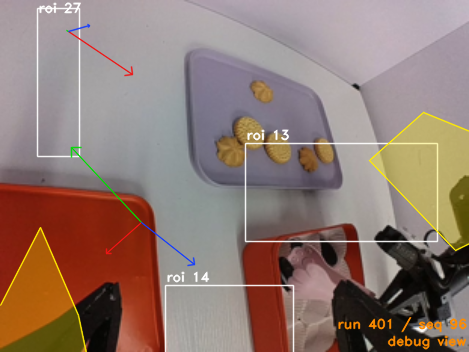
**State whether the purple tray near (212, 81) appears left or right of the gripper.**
left

